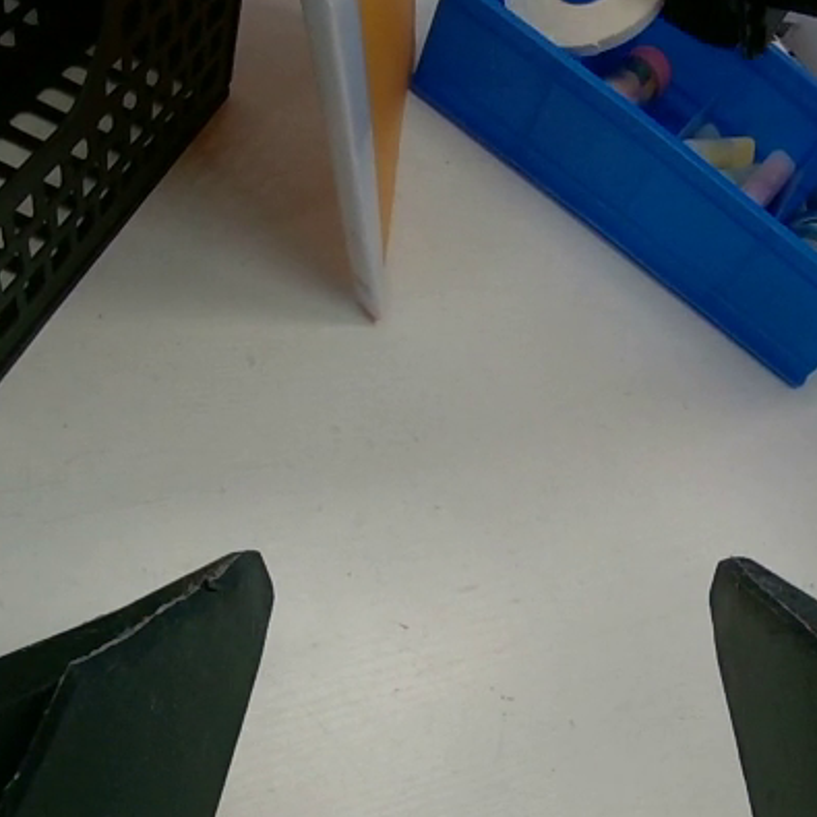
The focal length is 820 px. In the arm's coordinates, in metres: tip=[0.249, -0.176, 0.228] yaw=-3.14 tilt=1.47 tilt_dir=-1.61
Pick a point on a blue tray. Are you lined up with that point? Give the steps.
Blue tray: pixel (611, 158)
Where the gripper would land if lowered vertically: (280, 797)
Gap right in the picture ≈ 0.128 m
Gap up in the picture ≈ 0.375 m
Picture right, in the arm's axes = (cos(yaw), sin(yaw)) = (cos(-3.14), sin(-3.14)) = (-1.000, -0.002)
Picture up, in the arm's axes = (-sin(yaw), cos(yaw)) = (0.002, -1.000)
Move = gap right × picture right + gap up × picture up = 0.128 × (-1.000, -0.002) + 0.375 × (0.002, -1.000) = (-0.127, -0.375) m
Goal = tip + move = (0.249, -0.176) + (-0.127, -0.375) = (0.122, -0.551) m
Distance to move = √((-0.127)² + (-0.375)²) = 0.396 m
Lined up (within 0.02 m)? 0.396 ≥ 0.02, so no
